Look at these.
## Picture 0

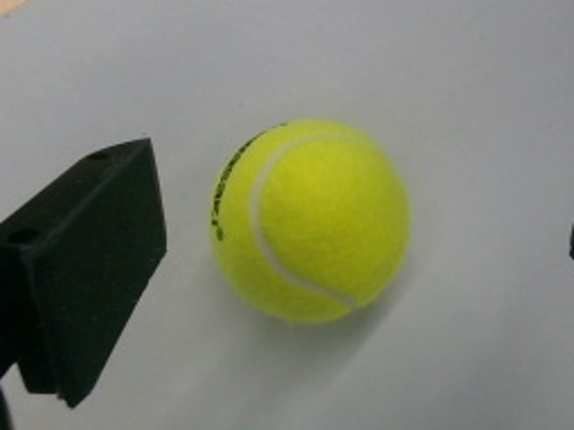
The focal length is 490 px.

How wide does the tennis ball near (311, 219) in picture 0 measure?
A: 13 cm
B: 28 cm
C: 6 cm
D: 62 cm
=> C
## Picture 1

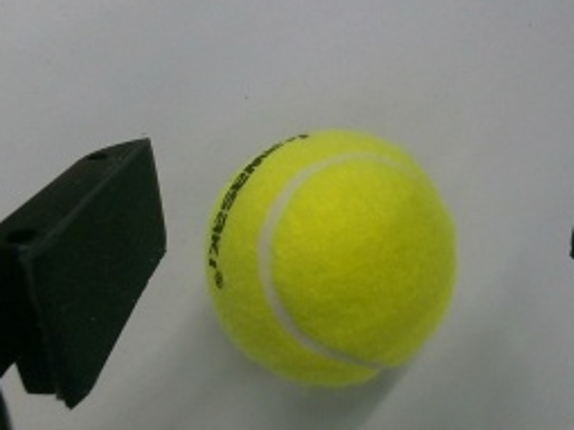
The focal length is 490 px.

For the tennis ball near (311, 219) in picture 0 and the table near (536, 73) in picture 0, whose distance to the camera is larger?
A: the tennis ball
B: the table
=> B
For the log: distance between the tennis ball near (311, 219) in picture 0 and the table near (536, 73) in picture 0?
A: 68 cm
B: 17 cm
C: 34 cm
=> B
